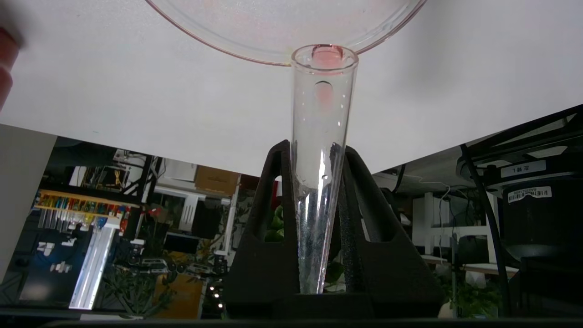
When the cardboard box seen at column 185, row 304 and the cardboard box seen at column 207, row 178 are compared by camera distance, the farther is the cardboard box seen at column 185, row 304.
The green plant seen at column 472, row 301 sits 260.7 centimetres from the camera.
